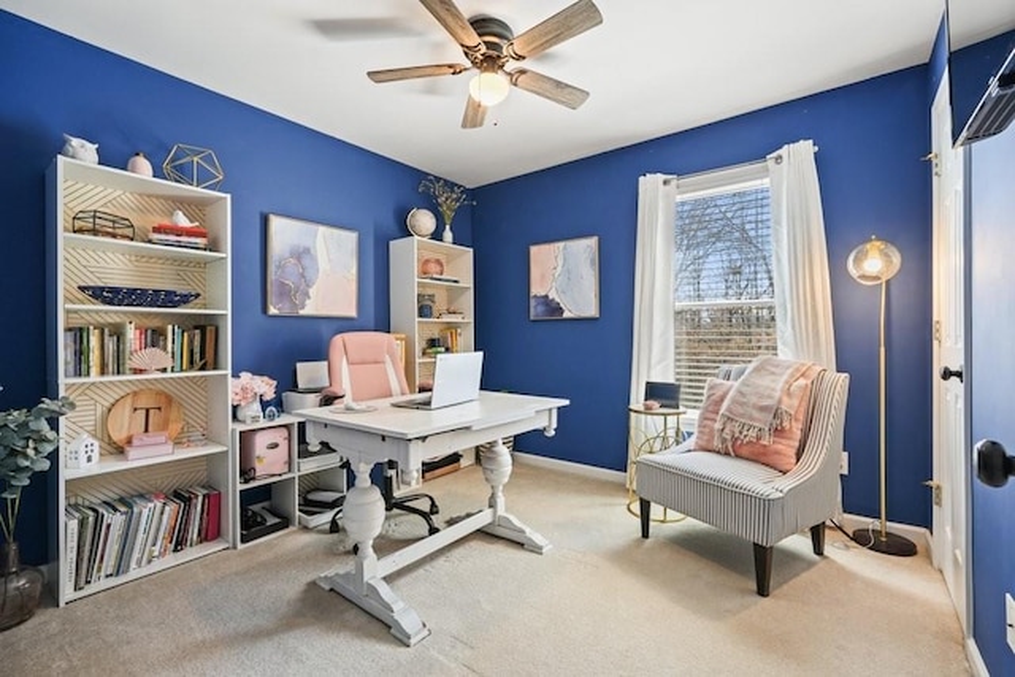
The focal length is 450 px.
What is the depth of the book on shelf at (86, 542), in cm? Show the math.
Opposite edges: (88, 505), (86, 585)
Real span ≈ 34.7 cm
Span in the image = sqrt((88 - 86)^2 + (585 - 505)^2) = 80 px
Depth = focal length * real span / span in the image = 450 * 34.7 / 80 = 195.2 cm
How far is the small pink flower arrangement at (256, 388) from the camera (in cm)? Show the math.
Opposite edges: (230, 389), (276, 389)
Real span ≈ 26.0 cm
Span in the image = 276 - 230 = 46 px
Depth = focal length * real span / span in the image = 450 * 26.0 / 46 = 254.3 cm
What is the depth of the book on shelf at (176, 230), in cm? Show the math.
Opposite edges: (151, 228), (207, 232)
Real span ≈ 28.7 cm
Span in the image = sqrt((207 - 151)^2 + (232 - 228)^2) = 56 px
Depth = focal length * real span / span in the image = 450 * 28.7 / 56 = 230.6 cm
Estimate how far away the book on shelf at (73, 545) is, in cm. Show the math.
Opposite edges: (70, 508), (70, 592)
Real span ≈ 35.7 cm
Span in the image = 592 - 508 = 84 px
Depth = focal length * real span / span in the image = 450 * 35.7 / 84 = 191.3 cm
